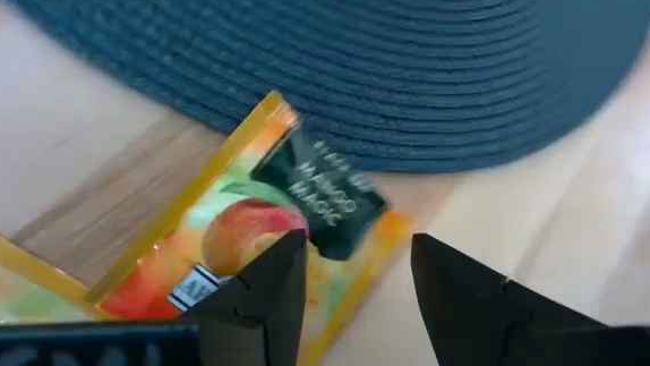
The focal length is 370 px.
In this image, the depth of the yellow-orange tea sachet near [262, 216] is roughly 10.9 centimetres.
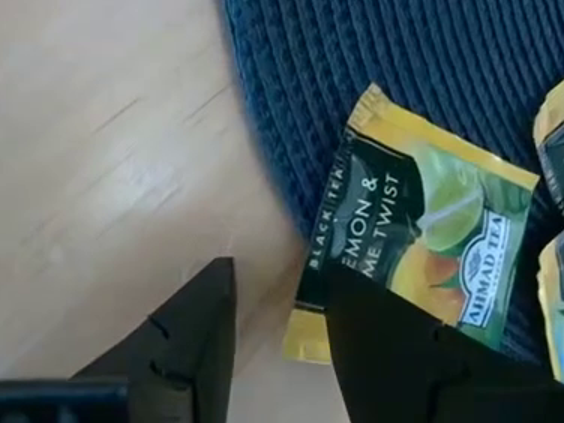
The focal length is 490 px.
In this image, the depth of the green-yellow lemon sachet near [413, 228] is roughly 12.5 centimetres.
